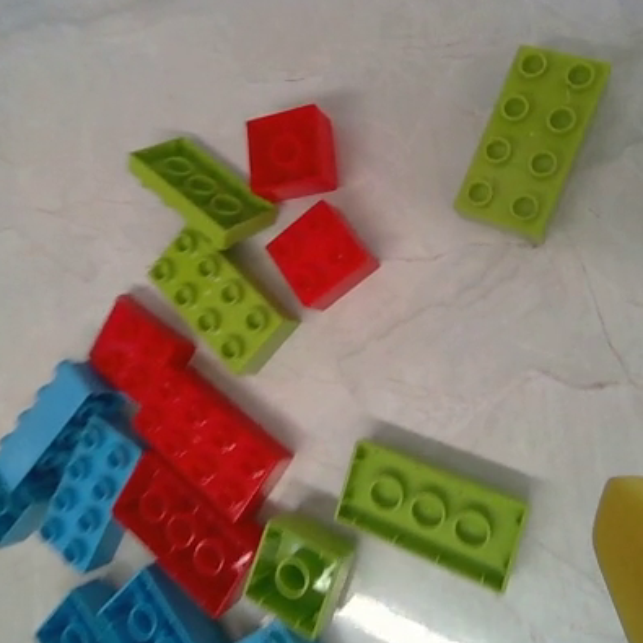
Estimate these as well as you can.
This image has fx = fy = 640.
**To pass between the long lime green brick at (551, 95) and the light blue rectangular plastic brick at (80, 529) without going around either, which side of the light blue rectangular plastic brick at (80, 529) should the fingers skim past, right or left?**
right

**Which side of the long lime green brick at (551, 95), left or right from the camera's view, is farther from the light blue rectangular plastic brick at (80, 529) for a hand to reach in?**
right

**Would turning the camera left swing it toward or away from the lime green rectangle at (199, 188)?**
toward

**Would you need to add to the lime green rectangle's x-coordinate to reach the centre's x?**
yes

